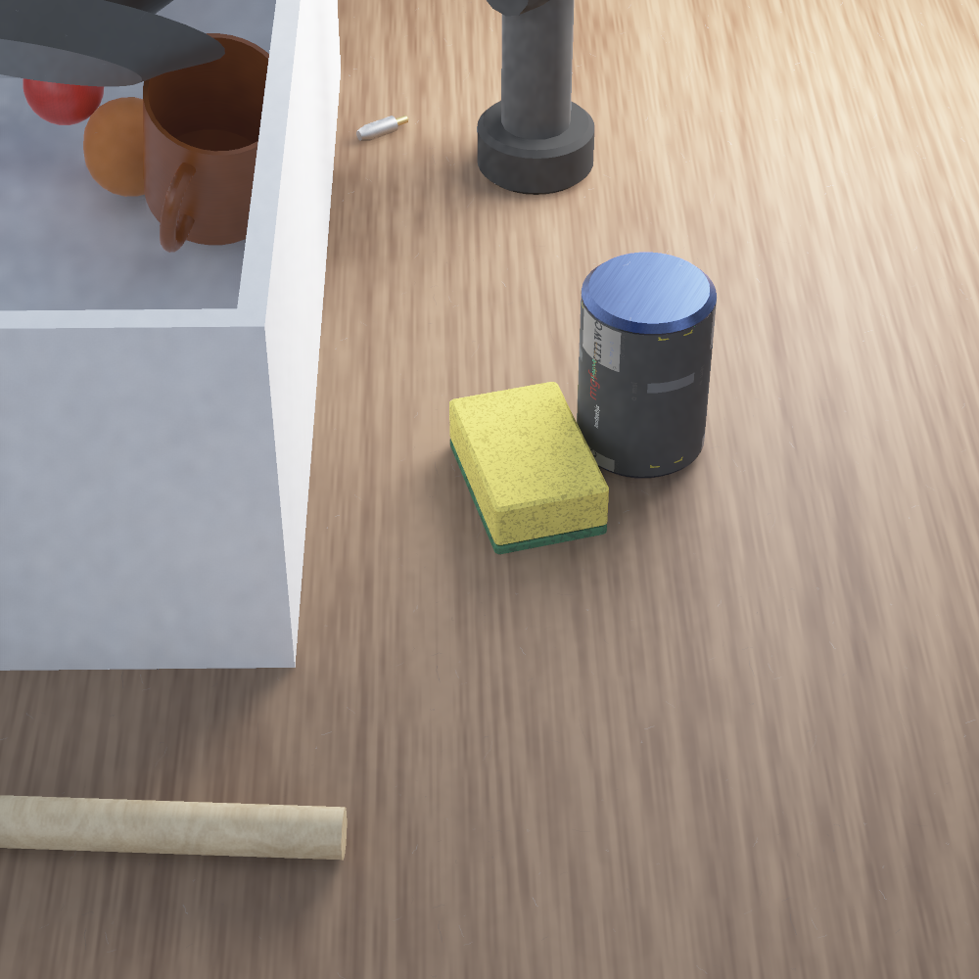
Quick one: is the can @ (645, 363) under 0.1 m wide?
Answer: Yes
Quick one: is the sponge @ (528, 467) under 0.2 m wide?
Answer: Yes
Measure the can @ (645, 363) for me, longest side. (Unit: m) Leave out the unit.
Answer: 0.13
Looking at this photo, what's the depth of the plug @ (380, 127) in m? Leave out the unit.
Answer: 1.47
What's farther from the viewpoint: the mug @ (210, 122) or the can @ (645, 363)?
Answer: mug
How far off is the sponge @ (528, 467) from whoever took this picture in m? Leave out the unit.
Answer: 1.16
How distant is the mug @ (210, 122) from the sponge @ (528, 467) in m? Leave out the unit.
Answer: 0.37
